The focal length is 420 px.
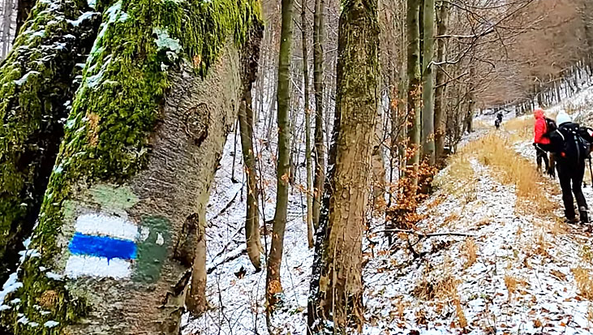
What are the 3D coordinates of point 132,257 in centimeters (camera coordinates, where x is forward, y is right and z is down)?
(142, -54, 30)

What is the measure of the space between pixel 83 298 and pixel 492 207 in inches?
318

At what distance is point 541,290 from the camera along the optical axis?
4.80 meters

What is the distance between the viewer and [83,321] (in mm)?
1353

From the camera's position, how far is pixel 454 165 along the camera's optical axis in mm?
13445

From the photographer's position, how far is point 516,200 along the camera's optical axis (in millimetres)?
8160

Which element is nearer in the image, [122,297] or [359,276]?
[122,297]

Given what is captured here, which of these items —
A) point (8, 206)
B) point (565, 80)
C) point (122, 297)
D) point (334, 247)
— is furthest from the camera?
point (565, 80)

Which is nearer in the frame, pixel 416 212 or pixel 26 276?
pixel 26 276

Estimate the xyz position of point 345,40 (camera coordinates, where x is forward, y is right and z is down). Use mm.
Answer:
(4010, 480, -1225)

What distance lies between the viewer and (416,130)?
8.22 metres

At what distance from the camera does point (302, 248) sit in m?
12.4

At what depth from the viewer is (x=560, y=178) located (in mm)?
6966

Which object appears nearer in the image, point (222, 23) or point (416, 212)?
point (222, 23)

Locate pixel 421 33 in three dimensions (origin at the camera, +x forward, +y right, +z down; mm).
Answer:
(11650, 3526, -3769)

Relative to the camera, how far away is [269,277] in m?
7.25

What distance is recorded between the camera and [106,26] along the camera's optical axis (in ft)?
5.57

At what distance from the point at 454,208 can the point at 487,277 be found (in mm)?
3586

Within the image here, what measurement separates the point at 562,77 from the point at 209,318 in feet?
158

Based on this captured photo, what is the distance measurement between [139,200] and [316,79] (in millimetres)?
8251

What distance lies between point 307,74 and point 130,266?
9353 mm

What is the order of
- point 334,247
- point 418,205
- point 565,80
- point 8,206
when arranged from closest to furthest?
1. point 8,206
2. point 334,247
3. point 418,205
4. point 565,80

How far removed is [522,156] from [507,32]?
813 cm
